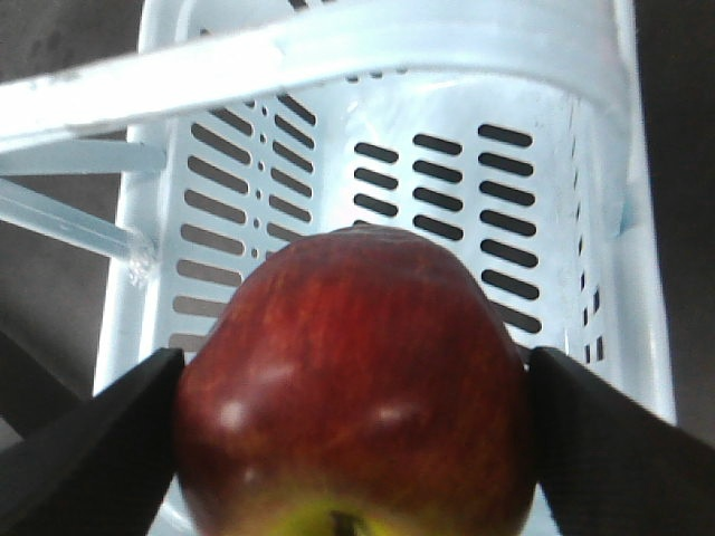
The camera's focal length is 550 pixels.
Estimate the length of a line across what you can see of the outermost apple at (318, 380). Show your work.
Actual size ≈ 6.7 cm
Endpoints: (180, 380), (525, 380)
Apparent size = 525 - 180 = 345 px
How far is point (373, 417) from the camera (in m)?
0.088
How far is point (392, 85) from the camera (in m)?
0.377
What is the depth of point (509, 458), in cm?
9.9
